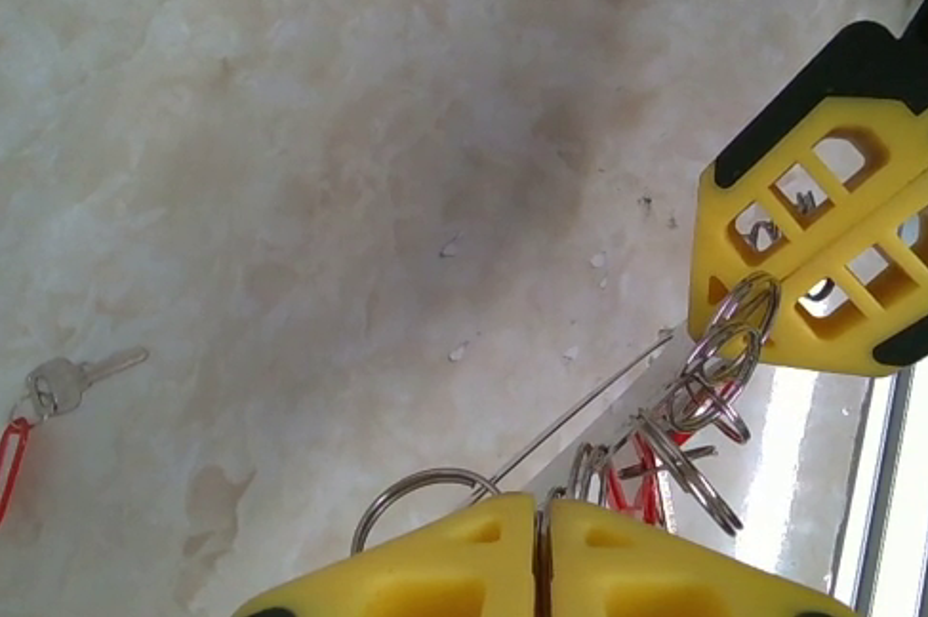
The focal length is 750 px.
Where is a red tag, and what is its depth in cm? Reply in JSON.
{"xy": [12, 444], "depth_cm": 33.3}
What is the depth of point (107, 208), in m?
0.367
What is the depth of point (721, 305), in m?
0.148
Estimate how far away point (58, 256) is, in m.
0.360
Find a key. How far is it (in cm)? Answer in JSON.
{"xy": [60, 383], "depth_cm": 34.4}
